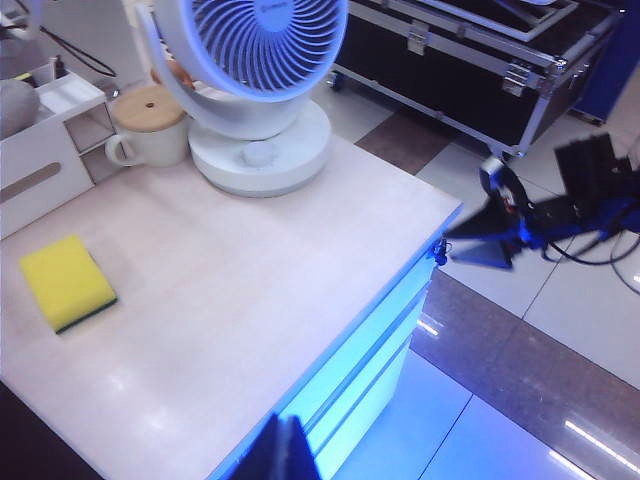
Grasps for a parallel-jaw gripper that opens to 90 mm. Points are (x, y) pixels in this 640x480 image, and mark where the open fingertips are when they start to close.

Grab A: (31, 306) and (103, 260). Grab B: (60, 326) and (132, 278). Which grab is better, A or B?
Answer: A

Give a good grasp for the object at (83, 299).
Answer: [[30, 306], [109, 266]]

